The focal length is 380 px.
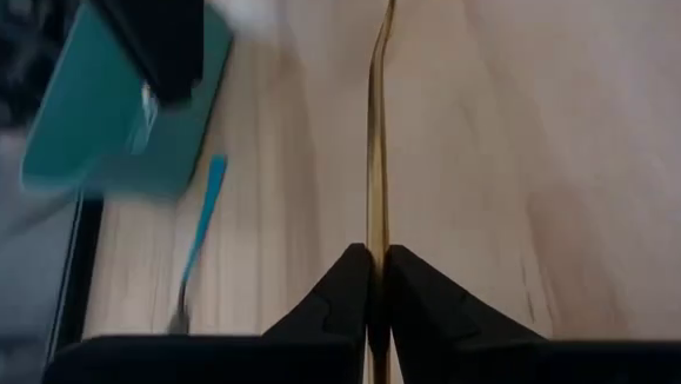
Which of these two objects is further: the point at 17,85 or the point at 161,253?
the point at 17,85

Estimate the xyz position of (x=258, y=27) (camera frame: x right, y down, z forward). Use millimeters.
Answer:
(-70, -139, 327)

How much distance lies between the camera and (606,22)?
167mm

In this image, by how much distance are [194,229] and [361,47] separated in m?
0.181

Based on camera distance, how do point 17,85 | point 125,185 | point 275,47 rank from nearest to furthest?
point 125,185 < point 275,47 < point 17,85

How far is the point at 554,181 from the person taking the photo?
6.28 inches

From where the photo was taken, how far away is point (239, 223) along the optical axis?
266 millimetres

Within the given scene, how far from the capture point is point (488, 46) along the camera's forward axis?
197 mm

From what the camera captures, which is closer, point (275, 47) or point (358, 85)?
point (358, 85)

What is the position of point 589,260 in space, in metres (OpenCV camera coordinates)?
(0.097, 0.027, 0.144)

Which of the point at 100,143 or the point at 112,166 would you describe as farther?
the point at 100,143

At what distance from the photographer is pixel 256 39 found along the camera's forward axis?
323 millimetres

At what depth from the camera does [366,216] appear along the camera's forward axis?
0.209 m

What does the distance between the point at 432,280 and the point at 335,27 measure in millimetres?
233

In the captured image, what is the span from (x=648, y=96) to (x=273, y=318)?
0.697 feet

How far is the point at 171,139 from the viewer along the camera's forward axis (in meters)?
0.285

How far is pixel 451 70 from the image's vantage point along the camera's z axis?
205mm

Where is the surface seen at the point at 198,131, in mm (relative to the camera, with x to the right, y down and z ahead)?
(-114, -48, 308)

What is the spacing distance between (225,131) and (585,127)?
0.248 meters

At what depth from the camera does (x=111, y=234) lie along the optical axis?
36.8 centimetres

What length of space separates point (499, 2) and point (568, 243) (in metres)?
0.131

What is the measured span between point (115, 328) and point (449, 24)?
1.115 ft

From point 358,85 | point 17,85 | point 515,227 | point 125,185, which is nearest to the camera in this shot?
point 515,227
